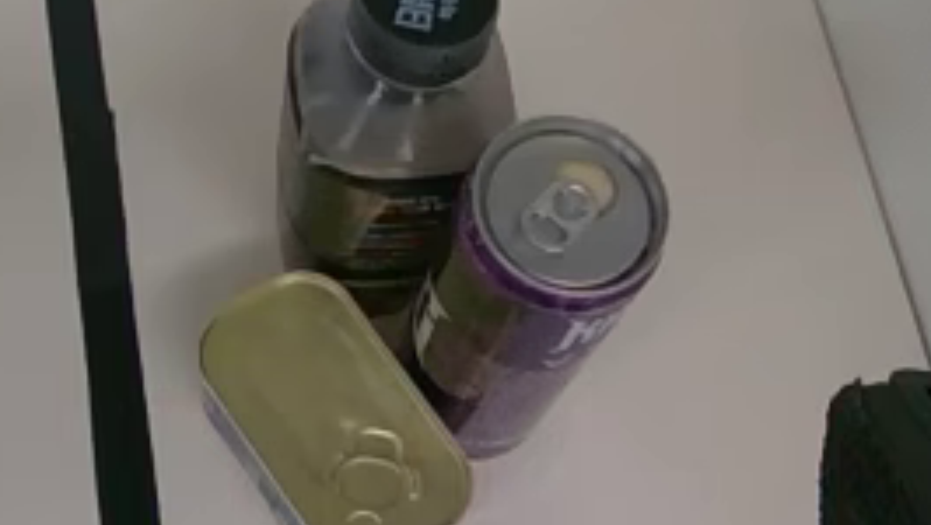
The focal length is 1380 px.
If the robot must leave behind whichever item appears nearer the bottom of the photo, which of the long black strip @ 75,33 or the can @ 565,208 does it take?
the long black strip
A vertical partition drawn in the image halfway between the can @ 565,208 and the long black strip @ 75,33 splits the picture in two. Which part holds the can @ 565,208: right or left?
right
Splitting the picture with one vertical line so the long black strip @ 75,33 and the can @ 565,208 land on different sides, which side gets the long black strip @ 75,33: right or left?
left
